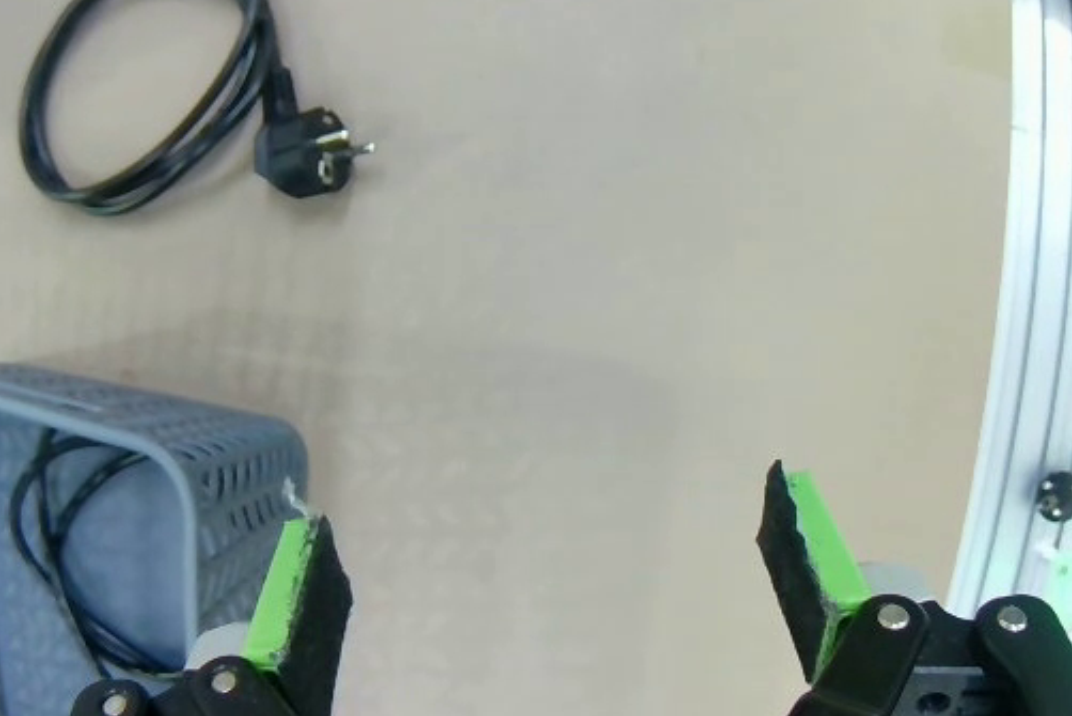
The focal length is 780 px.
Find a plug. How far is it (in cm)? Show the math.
Pixel: (302, 154)
Endpoints: (278, 187), (335, 115)
Apparent span = √((335 − 278)² + (187 − 115)²) = 92 px
True span ≈ 3.9 cm
Distance = focal length × true span ÷ apparent span = 780 × 3.9 ÷ 92 = 33.1 cm
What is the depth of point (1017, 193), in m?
0.465
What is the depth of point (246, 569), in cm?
26.2
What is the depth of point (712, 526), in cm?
33.1
